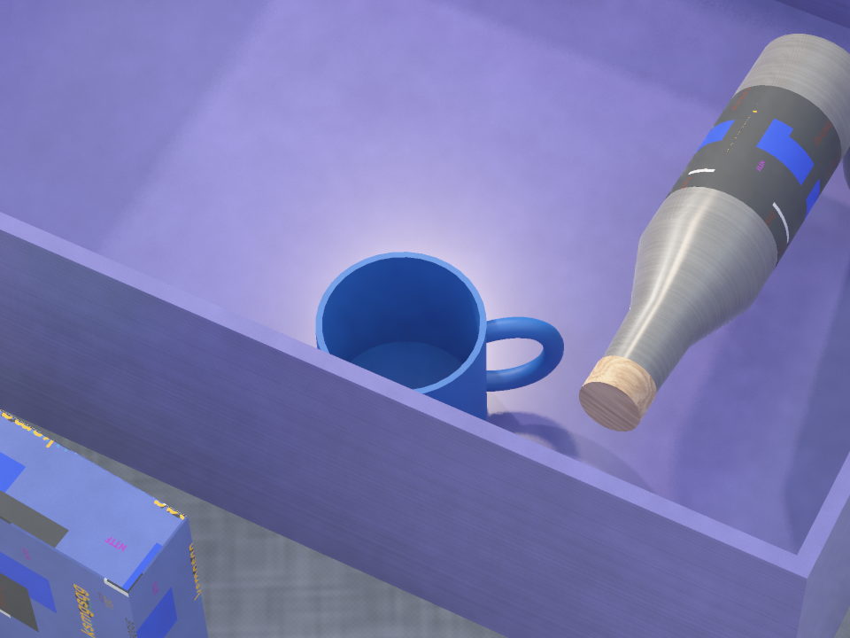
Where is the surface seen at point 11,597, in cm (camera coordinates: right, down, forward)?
(-17.6, 11.9, 133.0)

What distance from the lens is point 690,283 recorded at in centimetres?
140.0

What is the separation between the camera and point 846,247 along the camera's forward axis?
1541mm

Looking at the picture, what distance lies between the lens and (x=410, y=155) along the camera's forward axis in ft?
5.170

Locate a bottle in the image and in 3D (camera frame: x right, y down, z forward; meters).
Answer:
(727,220), at (0.137, -0.045, 1.413)

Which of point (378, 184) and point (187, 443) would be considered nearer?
point (187, 443)

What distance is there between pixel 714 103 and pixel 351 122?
0.185 meters

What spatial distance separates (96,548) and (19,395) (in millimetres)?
239

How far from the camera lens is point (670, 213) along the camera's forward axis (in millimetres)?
1421

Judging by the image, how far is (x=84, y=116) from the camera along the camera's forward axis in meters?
1.593

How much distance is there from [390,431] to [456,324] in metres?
0.162

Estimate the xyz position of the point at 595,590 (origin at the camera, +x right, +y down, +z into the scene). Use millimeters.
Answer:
(74, 118, 1352)

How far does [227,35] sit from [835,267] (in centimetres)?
33.8

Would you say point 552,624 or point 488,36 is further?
point 488,36

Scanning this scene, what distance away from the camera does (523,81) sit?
1.600 metres

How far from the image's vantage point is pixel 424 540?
1.394 m

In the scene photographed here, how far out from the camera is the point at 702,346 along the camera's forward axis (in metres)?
1.512
